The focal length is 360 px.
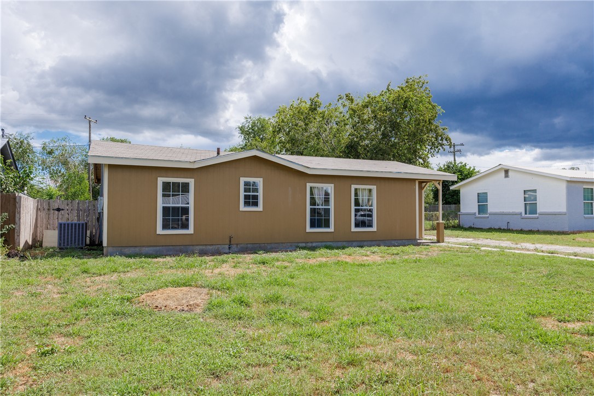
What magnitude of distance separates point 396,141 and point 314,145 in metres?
6.61

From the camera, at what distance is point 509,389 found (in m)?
2.94

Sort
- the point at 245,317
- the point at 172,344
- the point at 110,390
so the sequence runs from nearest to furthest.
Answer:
the point at 110,390 < the point at 172,344 < the point at 245,317

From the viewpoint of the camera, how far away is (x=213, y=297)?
5441 mm

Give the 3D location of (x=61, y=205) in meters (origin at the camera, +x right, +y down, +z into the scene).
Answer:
(-8.17, 0.28, 12.55)

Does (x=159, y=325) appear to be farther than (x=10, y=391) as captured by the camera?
Yes

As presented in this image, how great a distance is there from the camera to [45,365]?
10.6 ft

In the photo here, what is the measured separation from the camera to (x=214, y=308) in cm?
488

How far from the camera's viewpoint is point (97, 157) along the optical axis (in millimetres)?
9523

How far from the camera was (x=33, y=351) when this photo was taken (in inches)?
139

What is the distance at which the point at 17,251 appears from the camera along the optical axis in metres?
9.45

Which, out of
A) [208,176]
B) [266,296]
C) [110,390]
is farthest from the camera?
[208,176]

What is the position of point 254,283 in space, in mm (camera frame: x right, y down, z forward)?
(-759, 1512, 6395)

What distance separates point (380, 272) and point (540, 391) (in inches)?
188

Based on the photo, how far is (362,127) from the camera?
2789 centimetres

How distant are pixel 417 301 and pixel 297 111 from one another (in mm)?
25727

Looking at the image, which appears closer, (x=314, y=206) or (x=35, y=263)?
(x=35, y=263)

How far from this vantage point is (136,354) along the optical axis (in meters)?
3.42

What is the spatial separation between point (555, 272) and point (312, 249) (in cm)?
652

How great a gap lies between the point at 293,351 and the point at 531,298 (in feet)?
13.9

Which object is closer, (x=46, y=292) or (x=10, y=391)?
(x=10, y=391)

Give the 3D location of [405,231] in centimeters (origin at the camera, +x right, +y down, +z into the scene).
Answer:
(416, 127, 1393)

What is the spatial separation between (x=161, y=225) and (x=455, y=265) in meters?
8.00
